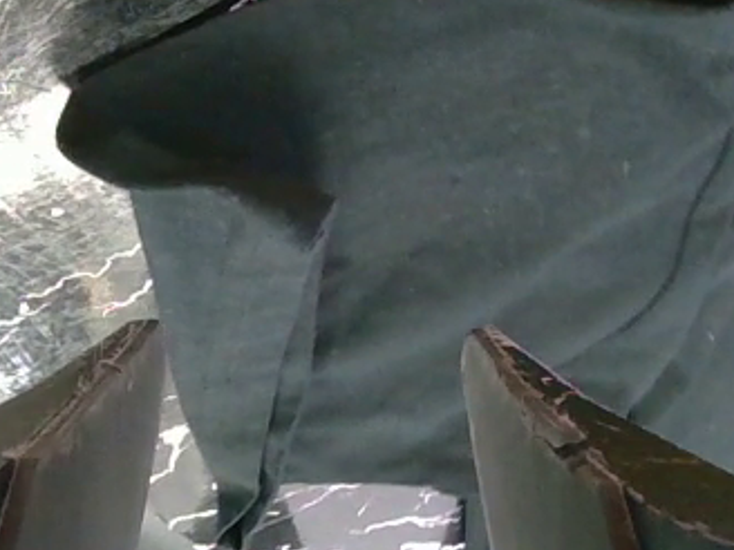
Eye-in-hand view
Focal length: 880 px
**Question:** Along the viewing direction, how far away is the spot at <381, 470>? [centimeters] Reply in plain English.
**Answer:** Roughly 33.4 cm from the viewpoint.

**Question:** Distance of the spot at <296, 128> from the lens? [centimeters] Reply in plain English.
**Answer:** Its depth is about 20.5 cm.

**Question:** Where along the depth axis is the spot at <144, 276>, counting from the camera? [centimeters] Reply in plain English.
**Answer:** About 23.5 cm from the camera.

